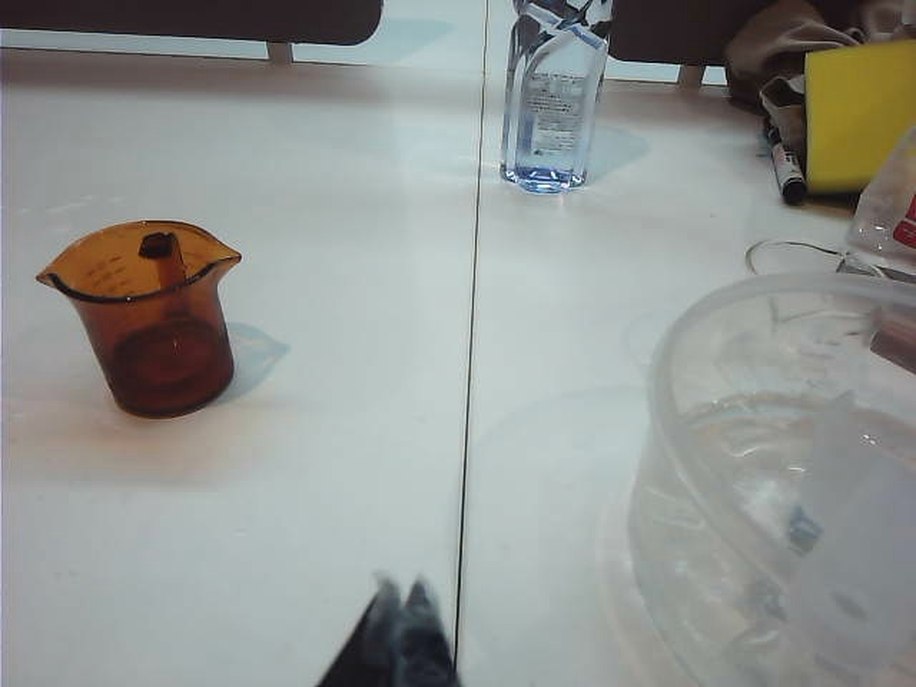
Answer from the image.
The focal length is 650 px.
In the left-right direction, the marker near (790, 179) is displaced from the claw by 0.216 metres to the right.
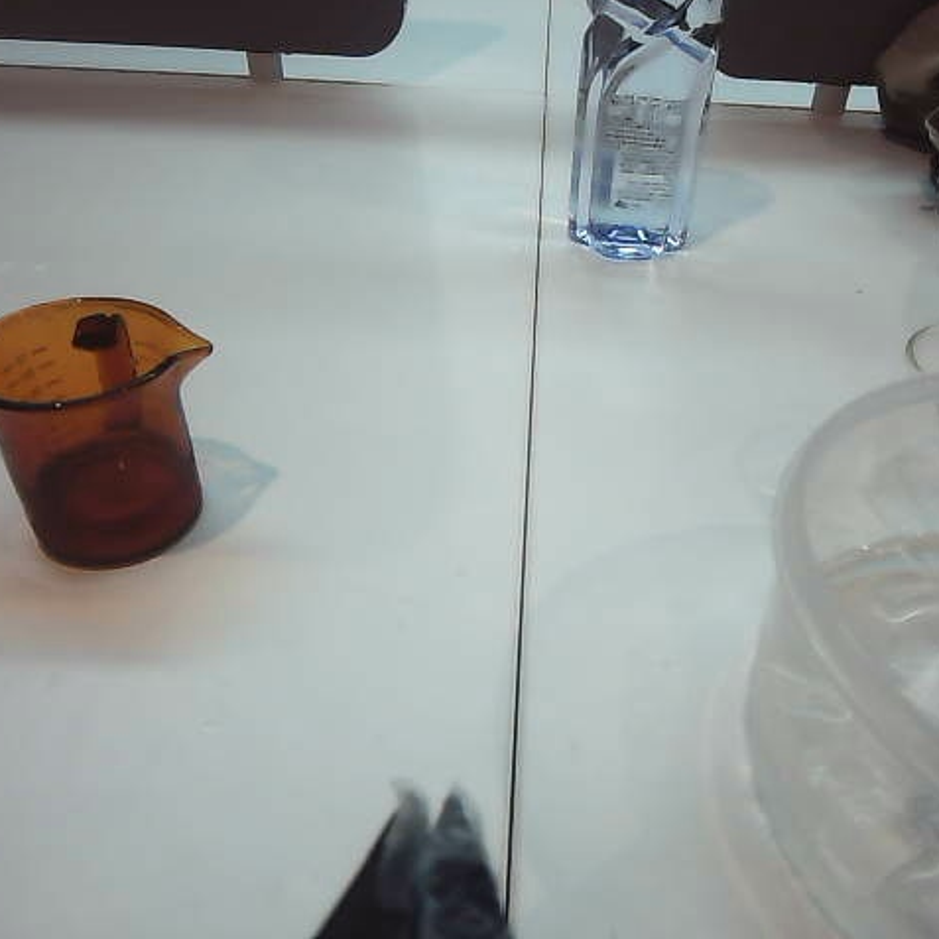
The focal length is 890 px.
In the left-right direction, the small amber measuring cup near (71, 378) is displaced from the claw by 0.129 metres to the left.
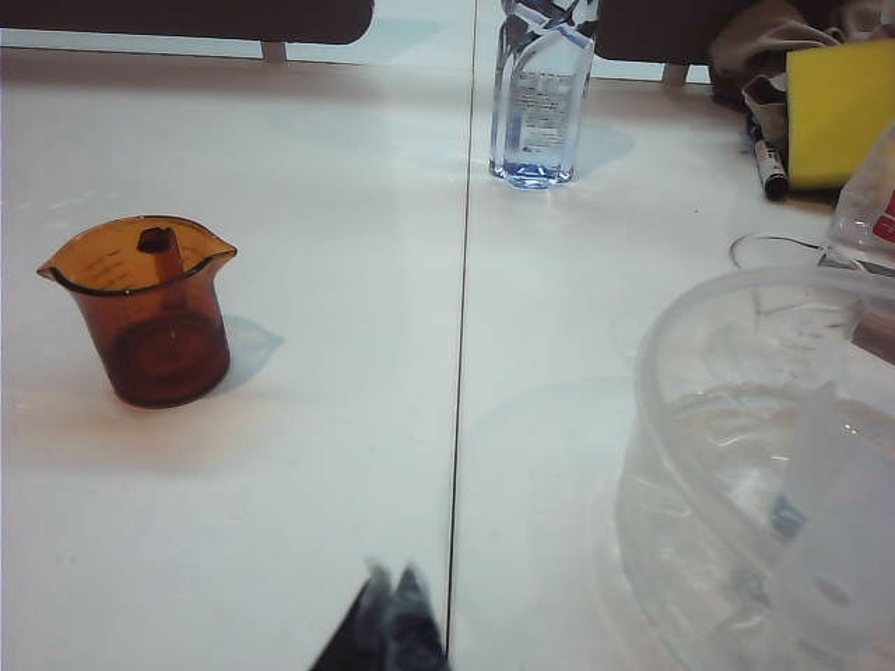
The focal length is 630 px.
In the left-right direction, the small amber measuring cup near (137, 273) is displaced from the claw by 0.129 metres to the left.
